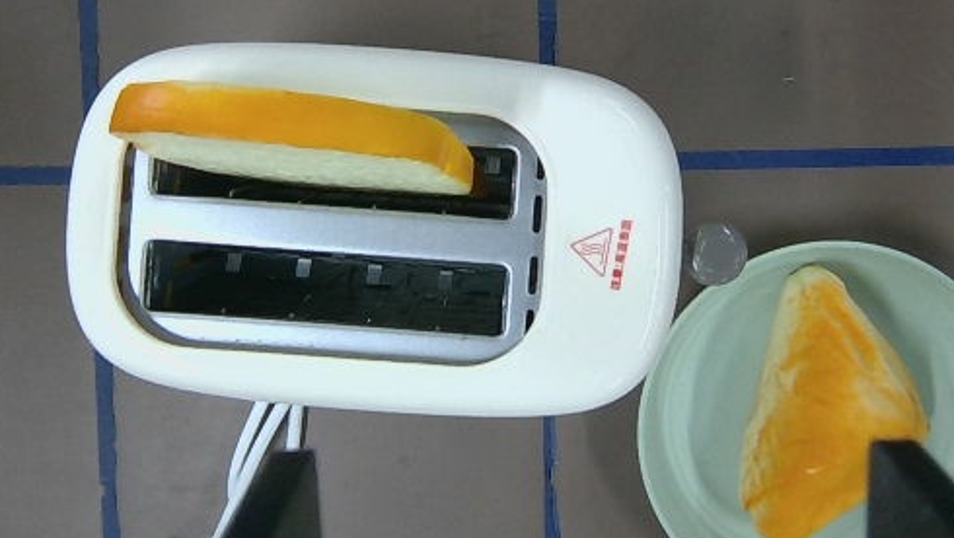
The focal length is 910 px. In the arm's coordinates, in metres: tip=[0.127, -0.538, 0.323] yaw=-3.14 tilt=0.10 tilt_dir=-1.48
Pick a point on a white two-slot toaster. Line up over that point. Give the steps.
White two-slot toaster: at (518, 297)
Where the gripper would land: (559, 296)
Error right in the picture ≈ -0.015 m
Error up in the picture ≈ 0.000 m
Picture right, in the arm's axes = (cos(yaw), sin(yaw)) = (cos(-3.14), sin(-3.14)) = (-1.000, -0.002)
Picture up, in the arm's axes = (-sin(yaw), cos(yaw)) = (0.002, -1.000)
Move = error right * picture right + error up * picture up = -0.015 * (-1.000, -0.002) + 0.000 * (0.002, -1.000) = (0.015, 0.000) m
Target = tip + move = (0.127, -0.538) + (0.015, 0.000) = (0.142, -0.538) m
Distance to move = sqrt(0.015^2 + 0.000^2) = 0.015 m
Already lined up (within 0.02 m)? 0.015 < 0.02, so yes
